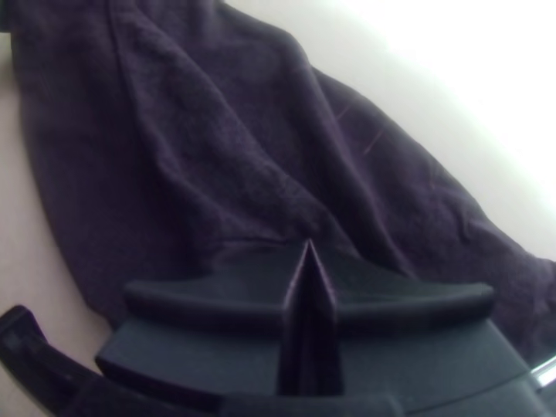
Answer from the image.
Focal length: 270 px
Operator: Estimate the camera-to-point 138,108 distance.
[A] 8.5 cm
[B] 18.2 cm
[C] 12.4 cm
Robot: [C]
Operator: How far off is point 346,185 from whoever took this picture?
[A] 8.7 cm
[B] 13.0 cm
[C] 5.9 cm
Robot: [B]
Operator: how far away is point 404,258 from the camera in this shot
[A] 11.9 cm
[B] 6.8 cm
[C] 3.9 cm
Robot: [A]
